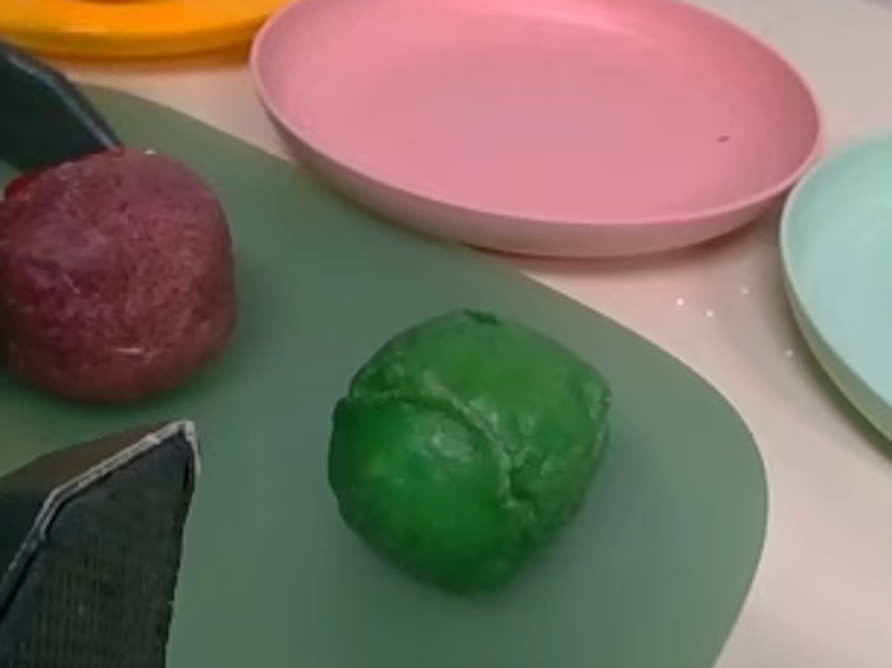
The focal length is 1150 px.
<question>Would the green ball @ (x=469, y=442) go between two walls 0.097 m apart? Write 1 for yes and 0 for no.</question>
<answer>1</answer>
